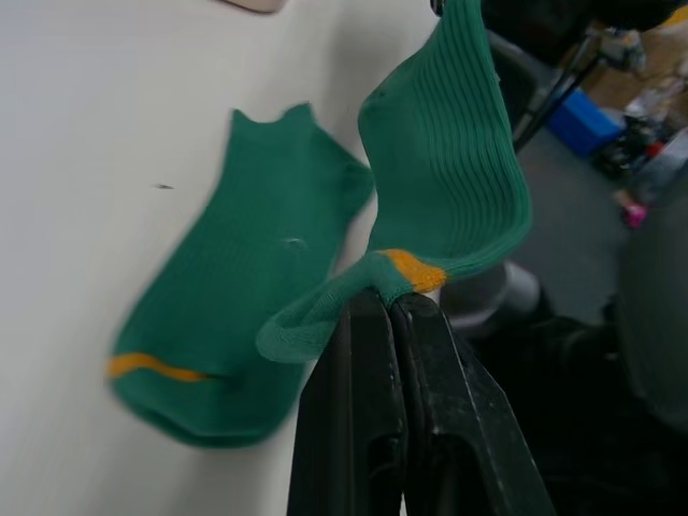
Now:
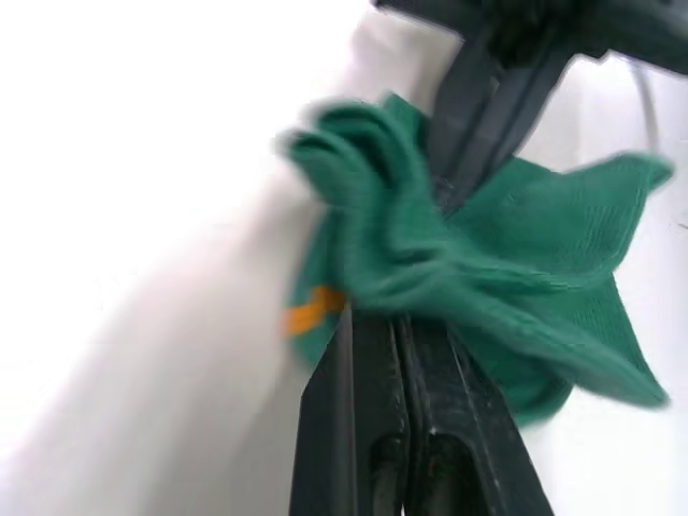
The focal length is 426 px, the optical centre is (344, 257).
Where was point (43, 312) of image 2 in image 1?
out of view
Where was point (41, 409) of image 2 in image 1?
out of view
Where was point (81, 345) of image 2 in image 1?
out of view
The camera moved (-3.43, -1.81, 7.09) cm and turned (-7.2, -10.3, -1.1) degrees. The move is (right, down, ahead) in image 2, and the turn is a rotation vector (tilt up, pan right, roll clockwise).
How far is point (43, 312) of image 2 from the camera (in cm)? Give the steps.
In image 1: out of view, so can't triangulate
Estimated depth ≈ 11.8 cm
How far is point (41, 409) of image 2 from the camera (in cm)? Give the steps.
In image 1: out of view, so can't triangulate
Estimated depth ≈ 10.6 cm
